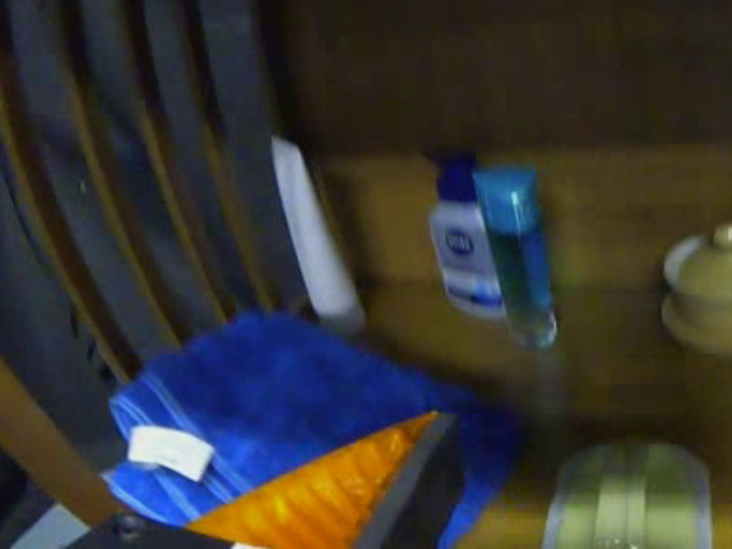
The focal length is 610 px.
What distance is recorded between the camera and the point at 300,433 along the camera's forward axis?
0.294 metres

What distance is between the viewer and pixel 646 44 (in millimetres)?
324

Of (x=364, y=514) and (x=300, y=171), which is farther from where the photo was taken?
(x=300, y=171)

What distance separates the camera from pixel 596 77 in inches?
13.86

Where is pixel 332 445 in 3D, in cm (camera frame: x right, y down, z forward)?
(-2.1, 9.2, 28.5)

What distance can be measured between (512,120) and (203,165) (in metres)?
0.213

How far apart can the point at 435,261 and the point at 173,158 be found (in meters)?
0.231

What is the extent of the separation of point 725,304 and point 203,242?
32.4cm

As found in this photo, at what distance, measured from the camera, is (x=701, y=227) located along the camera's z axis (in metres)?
0.376

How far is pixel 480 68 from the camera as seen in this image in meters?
0.386

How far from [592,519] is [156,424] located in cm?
21.9

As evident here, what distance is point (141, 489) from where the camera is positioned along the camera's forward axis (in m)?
0.305

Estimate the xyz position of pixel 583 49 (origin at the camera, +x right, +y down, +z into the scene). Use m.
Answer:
(0.131, -0.164, 0.346)

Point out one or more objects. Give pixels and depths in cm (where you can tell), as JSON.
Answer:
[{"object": "wooden countertop", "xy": [614, 366], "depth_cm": 35.7}, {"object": "folded blue towel", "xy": [276, 415], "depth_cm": 30.7}, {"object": "clear teal bottle", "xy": [521, 253]}, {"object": "cream lidded cup", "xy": [729, 287], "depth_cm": 29.8}]

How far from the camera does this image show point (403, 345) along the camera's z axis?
0.440 metres

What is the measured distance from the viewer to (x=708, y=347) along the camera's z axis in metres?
0.328

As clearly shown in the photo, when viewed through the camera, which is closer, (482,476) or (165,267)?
(482,476)

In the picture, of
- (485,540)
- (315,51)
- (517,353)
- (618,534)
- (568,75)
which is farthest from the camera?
(315,51)
